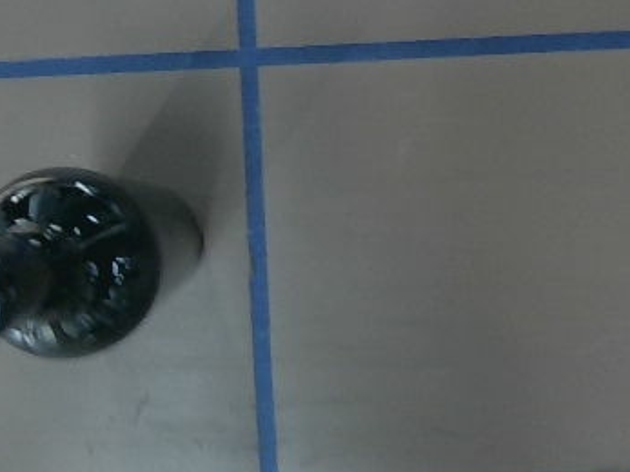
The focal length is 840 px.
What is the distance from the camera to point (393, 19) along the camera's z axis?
45.8cm

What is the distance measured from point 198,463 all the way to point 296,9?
0.256 metres

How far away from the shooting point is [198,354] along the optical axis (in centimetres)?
46.2

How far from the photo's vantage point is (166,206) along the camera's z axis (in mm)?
390

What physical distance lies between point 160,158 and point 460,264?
0.571ft

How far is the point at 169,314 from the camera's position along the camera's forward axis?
18.17 inches

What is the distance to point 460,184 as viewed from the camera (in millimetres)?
462

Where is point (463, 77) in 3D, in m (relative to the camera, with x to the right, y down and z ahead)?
(0.080, -0.086, 0.460)

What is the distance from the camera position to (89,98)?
18.00 inches

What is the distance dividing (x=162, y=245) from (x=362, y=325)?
16.2cm

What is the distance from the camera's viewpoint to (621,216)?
46.4cm

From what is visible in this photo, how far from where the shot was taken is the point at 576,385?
1.529 feet

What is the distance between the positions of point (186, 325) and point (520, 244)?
0.189 m

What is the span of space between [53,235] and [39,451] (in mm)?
228

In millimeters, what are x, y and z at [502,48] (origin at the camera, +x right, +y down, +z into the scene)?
(100, -101, 460)

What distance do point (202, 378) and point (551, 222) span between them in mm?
209

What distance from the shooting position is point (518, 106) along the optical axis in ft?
1.512

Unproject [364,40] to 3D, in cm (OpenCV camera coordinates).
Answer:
(2.6, -10.6, 45.9)
